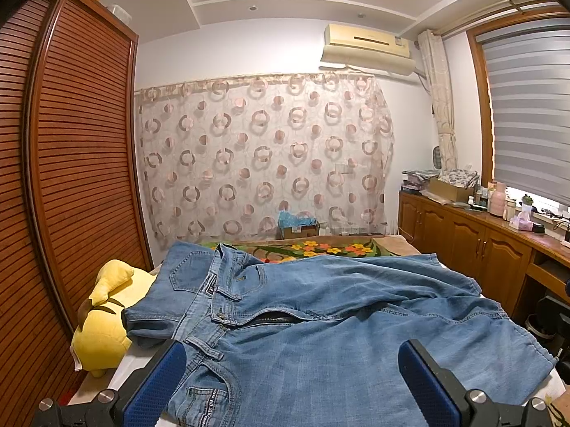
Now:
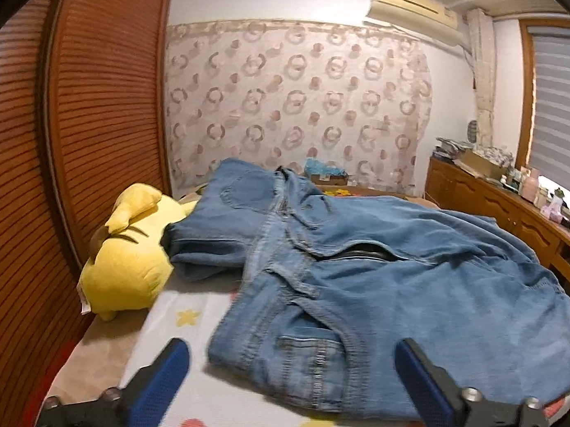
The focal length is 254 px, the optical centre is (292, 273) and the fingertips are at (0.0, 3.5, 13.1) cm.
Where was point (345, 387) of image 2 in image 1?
[222, 421]
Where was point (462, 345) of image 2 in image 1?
[339, 393]
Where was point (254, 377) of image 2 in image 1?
[169, 412]
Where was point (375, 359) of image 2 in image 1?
[245, 404]
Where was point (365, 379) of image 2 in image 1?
[235, 417]
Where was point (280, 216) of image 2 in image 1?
[207, 294]
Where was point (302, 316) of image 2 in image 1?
[208, 373]
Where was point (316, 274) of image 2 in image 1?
[227, 340]
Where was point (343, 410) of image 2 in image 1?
out of view
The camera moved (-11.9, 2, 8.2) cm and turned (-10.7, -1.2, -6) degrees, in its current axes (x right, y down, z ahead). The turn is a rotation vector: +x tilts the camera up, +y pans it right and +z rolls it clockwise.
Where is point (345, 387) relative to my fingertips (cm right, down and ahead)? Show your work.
In image 1: (222, 421)
Lens distortion: too large to triangulate
Depth ≈ 16.8 cm
Right of the camera ≈ 3.8 cm
Down from the camera ≈ 8.2 cm
Offset = (right, down, depth) − fingertips = (3.8, 8.2, 16.8) − (0.0, 3.5, 13.1) = (3.8, 4.7, 3.7) cm
If I closed now, would that point be between the fingertips? no
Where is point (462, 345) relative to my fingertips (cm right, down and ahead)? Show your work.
In image 1: (339, 393)
Lens distortion: too large to triangulate
Depth ≈ 19.3 cm
Right of the camera ≈ 16.1 cm
Down from the camera ≈ 6.8 cm
Offset = (right, down, depth) − fingertips = (16.1, 6.8, 19.3) − (0.0, 3.5, 13.1) = (16.1, 3.3, 6.2) cm
If I closed now, would that point be between the fingertips? no
